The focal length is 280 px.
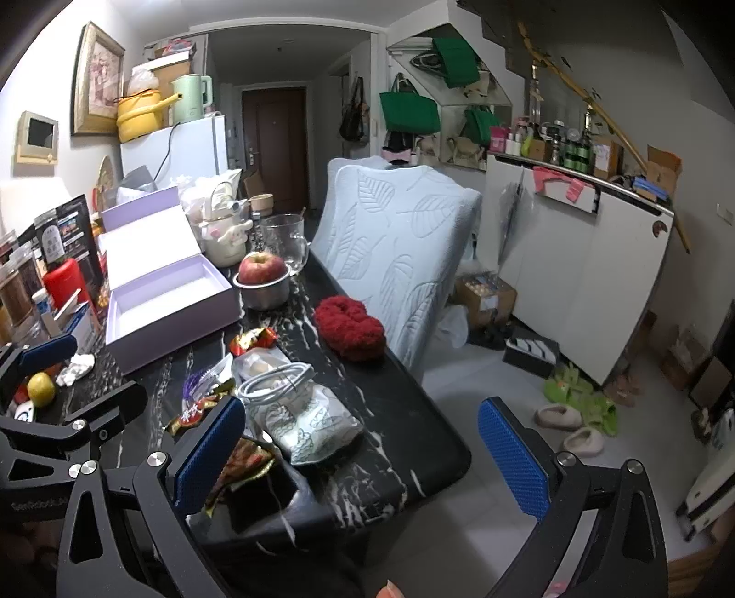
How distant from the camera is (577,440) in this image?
2.800ft

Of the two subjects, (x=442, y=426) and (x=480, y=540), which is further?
(x=480, y=540)

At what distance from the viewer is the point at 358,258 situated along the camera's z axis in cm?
62.7

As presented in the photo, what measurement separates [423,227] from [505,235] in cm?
126.6

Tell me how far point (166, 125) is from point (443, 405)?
1.825 meters

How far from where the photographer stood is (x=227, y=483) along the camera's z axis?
0.164m

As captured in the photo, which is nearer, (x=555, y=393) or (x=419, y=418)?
(x=419, y=418)

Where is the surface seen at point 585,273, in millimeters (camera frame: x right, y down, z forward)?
(1086, -198, 1048)

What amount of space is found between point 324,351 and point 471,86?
8.860 feet

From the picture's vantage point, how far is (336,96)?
8.512 ft

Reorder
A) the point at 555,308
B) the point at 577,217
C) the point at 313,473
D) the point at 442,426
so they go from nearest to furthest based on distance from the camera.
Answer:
the point at 313,473 < the point at 442,426 < the point at 577,217 < the point at 555,308

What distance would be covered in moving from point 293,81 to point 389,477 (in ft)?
14.244

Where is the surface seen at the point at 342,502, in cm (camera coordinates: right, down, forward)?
(-1.6, 15.7, 20.0)

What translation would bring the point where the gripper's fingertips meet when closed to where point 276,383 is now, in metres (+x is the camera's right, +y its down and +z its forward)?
(-0.075, 0.024, 0.104)

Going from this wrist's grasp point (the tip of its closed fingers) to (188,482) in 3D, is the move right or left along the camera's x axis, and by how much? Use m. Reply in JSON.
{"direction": "left", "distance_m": 0.051}

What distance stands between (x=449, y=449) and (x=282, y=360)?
0.213 metres

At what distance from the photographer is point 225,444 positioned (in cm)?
8.7

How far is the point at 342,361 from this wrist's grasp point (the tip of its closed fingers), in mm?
220

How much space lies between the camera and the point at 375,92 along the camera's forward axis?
1592 millimetres

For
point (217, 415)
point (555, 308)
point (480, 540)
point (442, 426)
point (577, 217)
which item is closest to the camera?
point (217, 415)

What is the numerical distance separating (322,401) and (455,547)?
0.853 metres

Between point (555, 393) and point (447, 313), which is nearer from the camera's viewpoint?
point (555, 393)

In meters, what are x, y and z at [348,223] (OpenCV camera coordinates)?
(-0.031, -0.218, 0.660)

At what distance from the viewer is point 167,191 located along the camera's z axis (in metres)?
0.546

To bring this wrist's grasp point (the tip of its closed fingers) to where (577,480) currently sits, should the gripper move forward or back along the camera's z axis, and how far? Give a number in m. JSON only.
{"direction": "back", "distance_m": 0.079}

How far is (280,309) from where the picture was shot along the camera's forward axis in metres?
0.445

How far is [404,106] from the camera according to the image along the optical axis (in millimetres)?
1580
